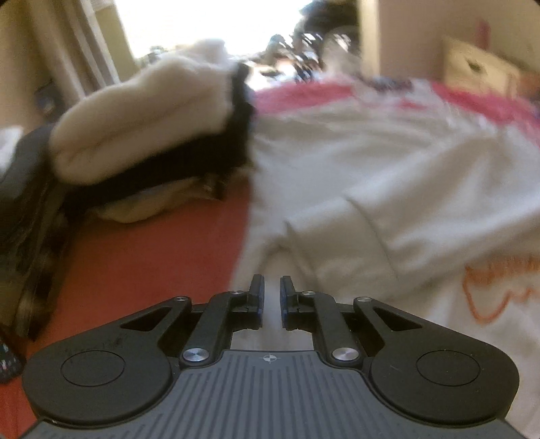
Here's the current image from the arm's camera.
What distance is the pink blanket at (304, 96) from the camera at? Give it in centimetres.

39.6 cm

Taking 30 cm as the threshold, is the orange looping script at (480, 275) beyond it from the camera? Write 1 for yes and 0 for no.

0

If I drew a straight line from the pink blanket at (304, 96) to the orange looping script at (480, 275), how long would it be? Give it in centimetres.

37.7 cm

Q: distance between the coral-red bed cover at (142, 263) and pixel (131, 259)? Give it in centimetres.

1.7 cm

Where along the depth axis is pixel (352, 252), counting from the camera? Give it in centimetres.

18.2 cm

